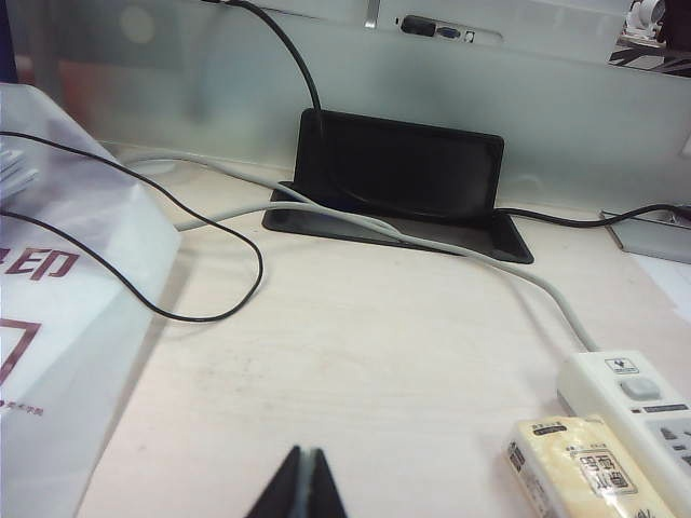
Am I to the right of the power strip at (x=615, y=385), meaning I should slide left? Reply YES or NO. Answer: NO
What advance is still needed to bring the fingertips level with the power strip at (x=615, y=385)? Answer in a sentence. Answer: The forward distance from the fingertips along the approach axis to the power strip at (x=615, y=385) is 6 inches.
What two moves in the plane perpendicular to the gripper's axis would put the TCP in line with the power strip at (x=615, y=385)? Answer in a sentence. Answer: In the gripper frame, pointing the fingers straight at the power strip at (x=615, y=385) calls for a shift of 6 inches right and 5 inches down.
